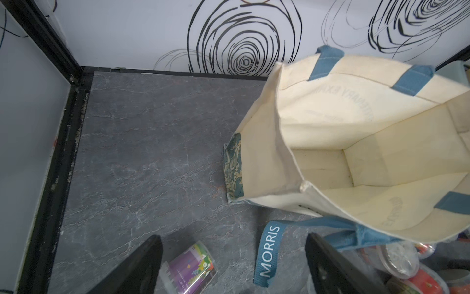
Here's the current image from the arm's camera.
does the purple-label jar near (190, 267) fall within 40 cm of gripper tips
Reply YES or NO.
YES.
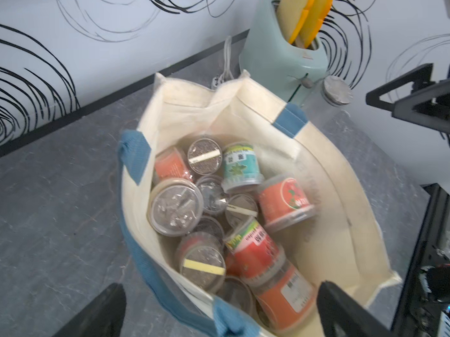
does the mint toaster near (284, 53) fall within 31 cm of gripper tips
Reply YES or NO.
NO.
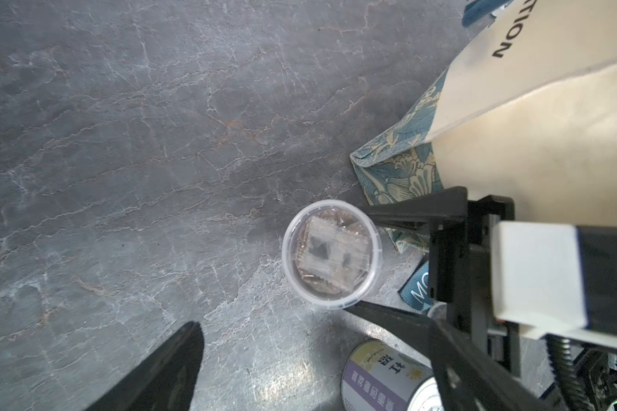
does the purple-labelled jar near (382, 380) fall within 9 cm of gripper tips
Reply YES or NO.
NO.
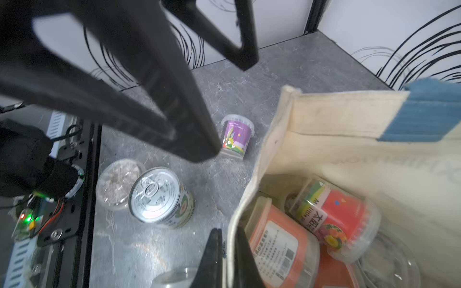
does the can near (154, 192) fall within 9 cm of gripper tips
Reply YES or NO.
NO.
